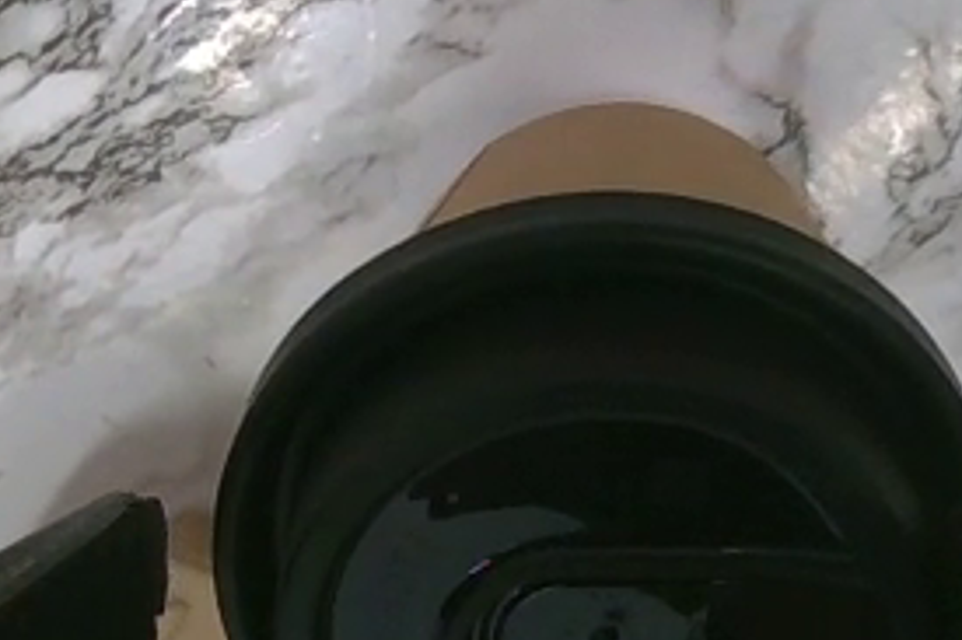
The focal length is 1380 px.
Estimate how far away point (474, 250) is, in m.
0.139
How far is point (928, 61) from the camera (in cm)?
22.1
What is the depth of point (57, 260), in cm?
24.2
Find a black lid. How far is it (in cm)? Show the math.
Pixel: (589, 477)
Edge pixels: (232, 456), (928, 616)
Apparent size = sqrt((928 - 232)^2 + (616 - 456)^2) = 714 px
Real size: about 7.6 cm
Depth = focal length * real size / apparent size = 1380 * 7.6 / 714 = 14.7 cm
